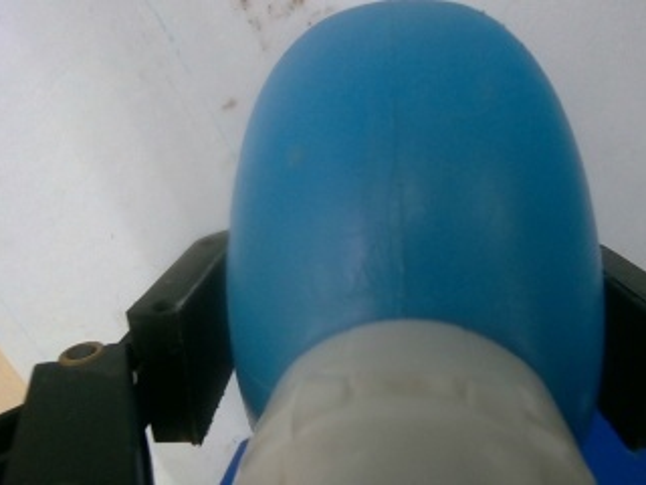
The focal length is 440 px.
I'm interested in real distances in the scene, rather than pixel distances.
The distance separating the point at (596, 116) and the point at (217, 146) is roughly 18cm.
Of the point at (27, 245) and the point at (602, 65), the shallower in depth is the point at (602, 65).
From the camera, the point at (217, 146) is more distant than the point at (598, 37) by 5cm.
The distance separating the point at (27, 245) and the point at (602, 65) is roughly 31cm.
